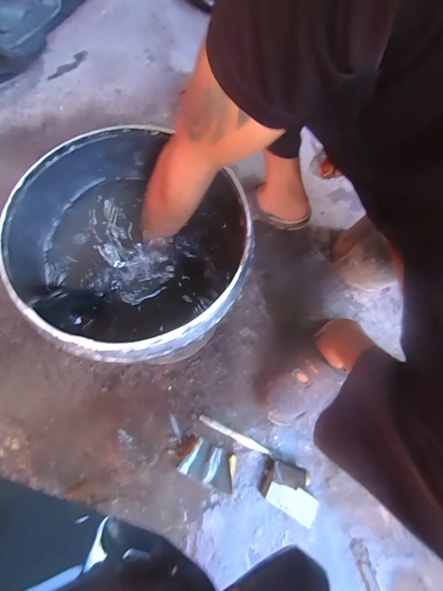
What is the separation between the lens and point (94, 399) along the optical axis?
0.645 metres

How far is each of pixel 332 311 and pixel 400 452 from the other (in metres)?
0.397

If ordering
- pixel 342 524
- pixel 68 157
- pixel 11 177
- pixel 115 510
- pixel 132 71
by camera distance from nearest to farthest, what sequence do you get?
pixel 68 157 < pixel 115 510 < pixel 342 524 < pixel 11 177 < pixel 132 71

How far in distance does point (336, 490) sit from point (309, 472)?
0.059m

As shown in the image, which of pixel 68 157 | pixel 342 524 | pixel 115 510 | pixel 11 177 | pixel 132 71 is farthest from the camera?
pixel 132 71

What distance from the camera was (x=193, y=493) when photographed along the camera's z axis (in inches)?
23.85

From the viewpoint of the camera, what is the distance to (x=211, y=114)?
259 millimetres

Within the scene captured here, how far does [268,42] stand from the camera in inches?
7.29

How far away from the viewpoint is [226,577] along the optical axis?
562mm

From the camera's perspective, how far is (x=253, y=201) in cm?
70.9

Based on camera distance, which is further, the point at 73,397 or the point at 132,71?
the point at 132,71

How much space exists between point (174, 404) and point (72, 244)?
1.253 ft

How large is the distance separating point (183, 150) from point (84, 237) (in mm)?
230

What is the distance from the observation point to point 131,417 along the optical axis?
63.9 cm

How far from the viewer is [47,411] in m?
0.636

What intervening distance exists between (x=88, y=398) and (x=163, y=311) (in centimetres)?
33.2

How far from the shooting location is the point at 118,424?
0.634 m

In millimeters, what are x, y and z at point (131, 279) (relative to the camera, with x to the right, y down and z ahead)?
(-128, -24, 433)

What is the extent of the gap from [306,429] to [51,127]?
3.282 feet

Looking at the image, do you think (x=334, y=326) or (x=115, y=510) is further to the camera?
(x=334, y=326)

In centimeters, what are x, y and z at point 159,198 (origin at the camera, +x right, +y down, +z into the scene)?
(-7.7, -12.1, 37.2)

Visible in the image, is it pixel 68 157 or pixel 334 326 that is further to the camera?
pixel 334 326

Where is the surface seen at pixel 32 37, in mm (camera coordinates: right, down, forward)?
(-562, -770, 838)
